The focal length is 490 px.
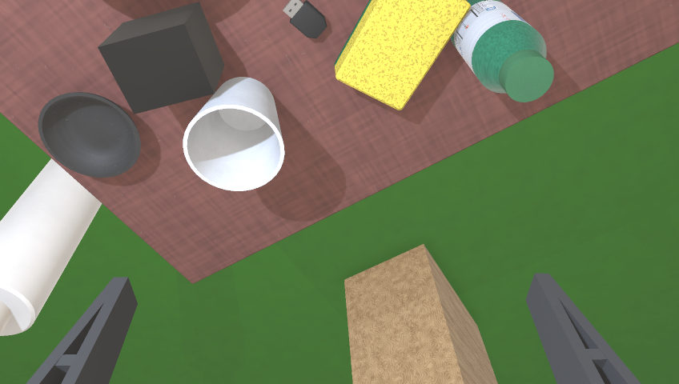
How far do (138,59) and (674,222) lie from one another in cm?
192.8

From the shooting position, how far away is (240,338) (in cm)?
197.0

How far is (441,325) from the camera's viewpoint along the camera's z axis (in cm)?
143.9

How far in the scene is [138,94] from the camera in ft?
1.16

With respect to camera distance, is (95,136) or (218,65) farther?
(95,136)

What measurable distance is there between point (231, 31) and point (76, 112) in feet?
0.50

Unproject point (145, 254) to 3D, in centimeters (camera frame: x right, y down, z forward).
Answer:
(-66.7, 21.3, 168.5)

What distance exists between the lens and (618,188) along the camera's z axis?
1.63 m

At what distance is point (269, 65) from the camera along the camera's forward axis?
0.41m

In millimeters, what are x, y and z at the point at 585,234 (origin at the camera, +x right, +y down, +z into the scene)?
(873, 152, 1741)

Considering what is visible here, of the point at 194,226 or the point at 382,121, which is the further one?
the point at 194,226

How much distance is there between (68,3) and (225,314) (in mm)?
1651

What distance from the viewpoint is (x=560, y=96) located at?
43.5cm

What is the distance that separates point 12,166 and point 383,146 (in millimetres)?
1428

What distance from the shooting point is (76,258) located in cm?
168.1

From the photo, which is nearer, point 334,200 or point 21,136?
point 334,200

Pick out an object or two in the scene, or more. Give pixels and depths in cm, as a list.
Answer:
- sponge [397,46]: 37.1 cm
- bottle [504,50]: 31.4 cm
- block [164,58]: 34.0 cm
- plug [306,18]: 37.6 cm
- bowl [90,134]: 42.8 cm
- cup [236,137]: 42.5 cm

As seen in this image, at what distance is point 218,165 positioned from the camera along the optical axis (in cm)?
39.2
